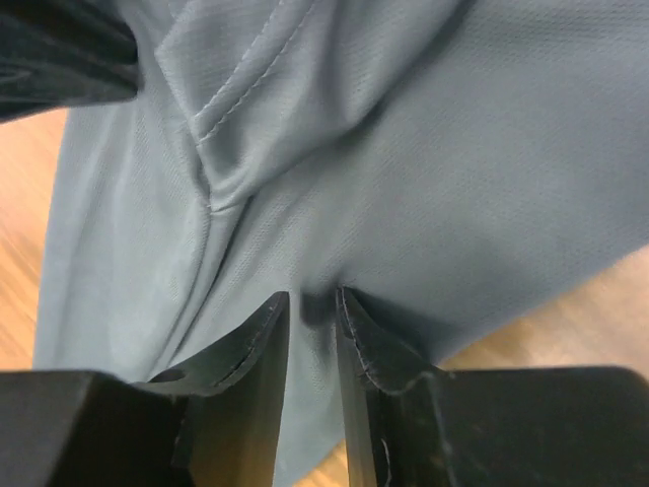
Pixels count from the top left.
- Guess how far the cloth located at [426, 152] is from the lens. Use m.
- Around 0.124 m
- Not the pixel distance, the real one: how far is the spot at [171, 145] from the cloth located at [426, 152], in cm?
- Around 10.6 cm
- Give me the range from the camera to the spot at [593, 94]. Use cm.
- Around 10.1 cm
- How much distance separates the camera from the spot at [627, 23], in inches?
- Around 3.6 in
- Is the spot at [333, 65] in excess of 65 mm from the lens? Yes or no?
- Yes
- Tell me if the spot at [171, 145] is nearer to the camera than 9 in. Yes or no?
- Yes
